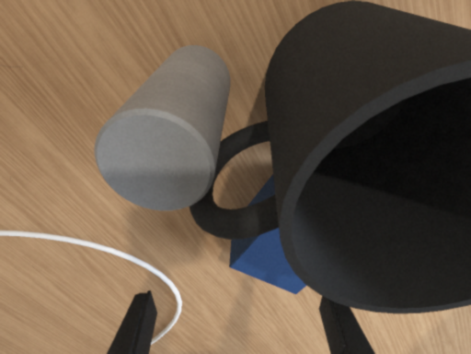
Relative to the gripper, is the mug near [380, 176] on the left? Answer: No.
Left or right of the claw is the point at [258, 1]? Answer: right
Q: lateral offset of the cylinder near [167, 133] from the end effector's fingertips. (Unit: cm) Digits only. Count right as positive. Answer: -1.9
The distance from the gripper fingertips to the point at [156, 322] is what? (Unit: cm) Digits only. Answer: 21.8
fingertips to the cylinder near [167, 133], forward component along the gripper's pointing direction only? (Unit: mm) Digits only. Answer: 7
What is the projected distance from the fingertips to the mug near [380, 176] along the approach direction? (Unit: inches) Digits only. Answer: 1.9
